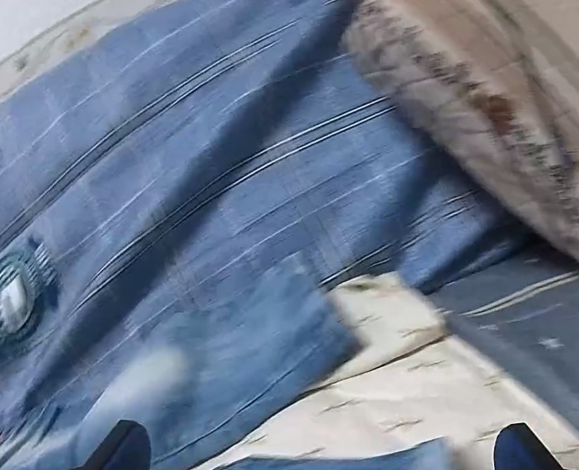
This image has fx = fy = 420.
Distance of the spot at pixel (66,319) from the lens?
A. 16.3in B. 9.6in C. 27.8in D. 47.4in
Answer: A. 16.3in
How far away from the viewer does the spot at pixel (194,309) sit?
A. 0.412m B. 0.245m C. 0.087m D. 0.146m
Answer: A. 0.412m
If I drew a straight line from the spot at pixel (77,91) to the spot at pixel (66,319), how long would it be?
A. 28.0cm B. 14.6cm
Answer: A. 28.0cm
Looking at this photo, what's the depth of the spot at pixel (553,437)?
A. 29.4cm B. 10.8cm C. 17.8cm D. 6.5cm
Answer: C. 17.8cm
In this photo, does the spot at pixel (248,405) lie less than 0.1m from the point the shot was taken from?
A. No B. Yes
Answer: A. No
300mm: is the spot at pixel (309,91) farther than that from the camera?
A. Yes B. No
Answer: A. Yes
